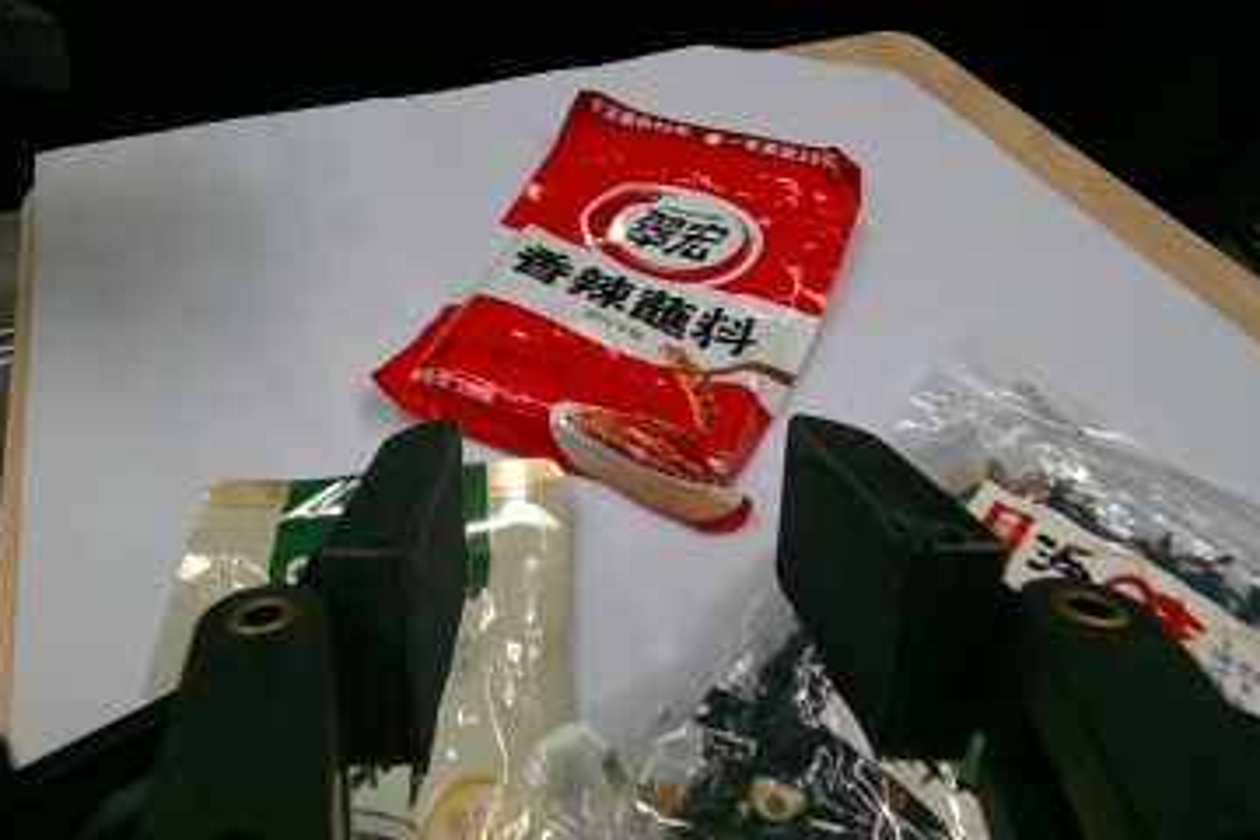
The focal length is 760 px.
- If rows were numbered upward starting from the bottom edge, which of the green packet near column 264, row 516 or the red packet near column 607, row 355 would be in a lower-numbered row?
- The green packet
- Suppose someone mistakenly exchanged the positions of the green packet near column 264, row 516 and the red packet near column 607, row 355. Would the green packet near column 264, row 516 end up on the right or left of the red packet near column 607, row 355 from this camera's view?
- Right
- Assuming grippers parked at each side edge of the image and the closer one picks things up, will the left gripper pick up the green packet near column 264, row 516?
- Yes
